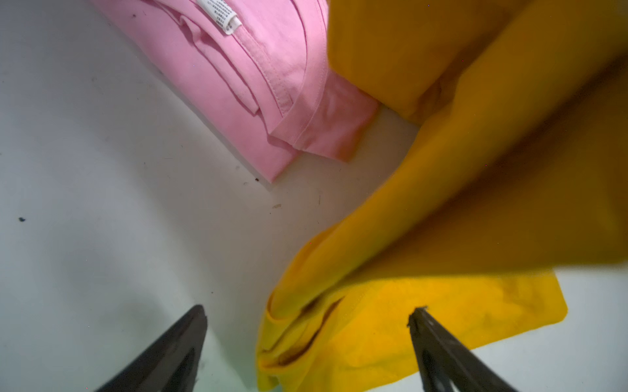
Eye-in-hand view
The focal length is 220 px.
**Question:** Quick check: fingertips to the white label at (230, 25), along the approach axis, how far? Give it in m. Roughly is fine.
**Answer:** 0.14m

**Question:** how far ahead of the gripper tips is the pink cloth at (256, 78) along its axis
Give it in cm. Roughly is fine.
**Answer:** 13cm

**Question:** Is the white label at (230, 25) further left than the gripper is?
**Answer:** yes

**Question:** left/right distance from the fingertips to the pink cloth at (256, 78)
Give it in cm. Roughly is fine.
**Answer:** left 4cm

